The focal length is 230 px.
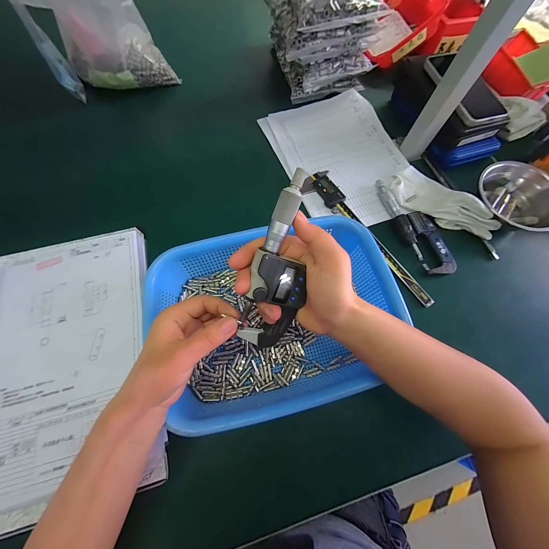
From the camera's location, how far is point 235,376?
0.298m

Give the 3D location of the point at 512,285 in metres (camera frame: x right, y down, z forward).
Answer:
(0.364, 0.016, 0.357)

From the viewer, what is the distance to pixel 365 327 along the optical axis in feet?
0.651

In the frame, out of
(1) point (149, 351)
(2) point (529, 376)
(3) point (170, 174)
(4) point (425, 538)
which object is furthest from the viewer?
(4) point (425, 538)

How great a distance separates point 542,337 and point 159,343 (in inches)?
19.32

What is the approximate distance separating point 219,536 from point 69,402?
0.781 feet

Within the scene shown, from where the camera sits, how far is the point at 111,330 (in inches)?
12.09

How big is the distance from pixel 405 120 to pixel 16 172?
1.239 m

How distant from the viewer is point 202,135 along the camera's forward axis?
2.003ft

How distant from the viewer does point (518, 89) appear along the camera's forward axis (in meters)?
0.435

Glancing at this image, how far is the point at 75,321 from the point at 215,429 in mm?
238

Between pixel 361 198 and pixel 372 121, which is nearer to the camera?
pixel 361 198

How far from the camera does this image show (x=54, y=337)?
11.80 inches

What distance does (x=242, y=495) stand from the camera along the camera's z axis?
30.3cm

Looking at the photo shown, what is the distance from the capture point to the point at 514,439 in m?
0.194

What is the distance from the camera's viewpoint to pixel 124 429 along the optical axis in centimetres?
18.8

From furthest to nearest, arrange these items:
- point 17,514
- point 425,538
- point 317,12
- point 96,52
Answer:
1. point 425,538
2. point 96,52
3. point 317,12
4. point 17,514

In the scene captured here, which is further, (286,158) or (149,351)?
(286,158)

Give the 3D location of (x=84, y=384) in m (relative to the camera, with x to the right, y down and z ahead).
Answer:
(-0.229, 0.132, 0.281)

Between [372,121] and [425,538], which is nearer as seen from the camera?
[372,121]

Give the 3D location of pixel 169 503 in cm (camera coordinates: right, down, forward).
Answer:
(-12.3, 27.0, 27.5)

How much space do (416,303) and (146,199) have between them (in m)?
0.606

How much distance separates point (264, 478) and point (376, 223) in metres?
0.411
